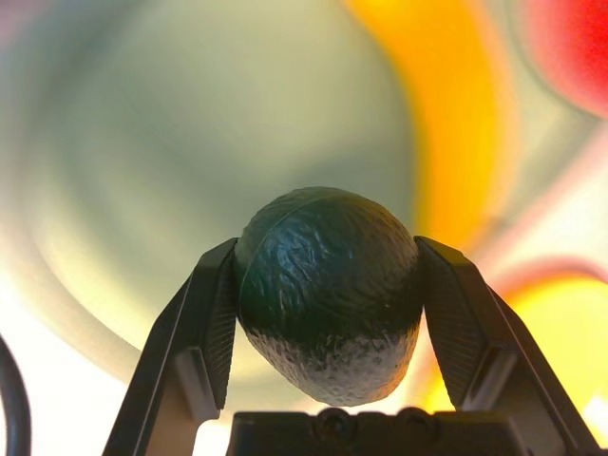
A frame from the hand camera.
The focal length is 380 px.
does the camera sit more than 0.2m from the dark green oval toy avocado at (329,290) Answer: no
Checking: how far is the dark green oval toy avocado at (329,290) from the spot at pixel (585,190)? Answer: ~0.22m
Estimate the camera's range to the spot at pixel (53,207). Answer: ~0.15m
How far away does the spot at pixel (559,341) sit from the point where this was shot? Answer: ~0.25m
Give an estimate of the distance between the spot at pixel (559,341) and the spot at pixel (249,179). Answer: ~0.23m
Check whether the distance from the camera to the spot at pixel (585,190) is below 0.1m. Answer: no
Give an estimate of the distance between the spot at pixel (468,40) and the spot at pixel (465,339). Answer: ~0.16m
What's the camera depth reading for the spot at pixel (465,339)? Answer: ~0.09m
